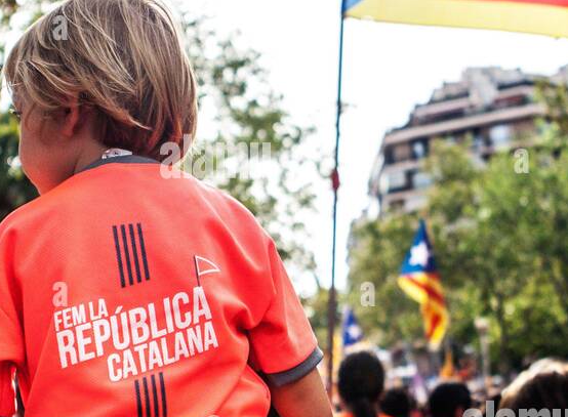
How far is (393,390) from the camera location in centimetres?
754

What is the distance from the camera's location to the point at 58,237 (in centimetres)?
182

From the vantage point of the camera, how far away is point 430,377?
2481 inches

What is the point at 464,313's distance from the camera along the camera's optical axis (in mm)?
65467

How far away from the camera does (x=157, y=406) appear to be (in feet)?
5.77

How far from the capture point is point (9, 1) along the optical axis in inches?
533

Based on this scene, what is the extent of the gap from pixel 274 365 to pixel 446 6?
16.1 feet

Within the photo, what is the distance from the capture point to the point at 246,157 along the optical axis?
2622 cm

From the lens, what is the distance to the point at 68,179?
1.94 meters

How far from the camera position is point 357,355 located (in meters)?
6.05

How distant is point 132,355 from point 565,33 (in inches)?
216

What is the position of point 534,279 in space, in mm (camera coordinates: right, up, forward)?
(11307, -3201, 58009)

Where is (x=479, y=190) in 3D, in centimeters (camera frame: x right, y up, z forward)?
(1014, 96, 6665)

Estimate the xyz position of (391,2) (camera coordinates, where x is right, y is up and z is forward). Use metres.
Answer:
(0.53, 1.02, 6.29)

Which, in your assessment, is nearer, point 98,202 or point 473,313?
point 98,202

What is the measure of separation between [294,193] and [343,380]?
25162 mm

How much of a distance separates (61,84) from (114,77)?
0.08 meters

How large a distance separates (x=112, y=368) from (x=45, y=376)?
0.10 meters

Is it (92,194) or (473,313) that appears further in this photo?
(473,313)

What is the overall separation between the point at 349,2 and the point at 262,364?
13.6ft
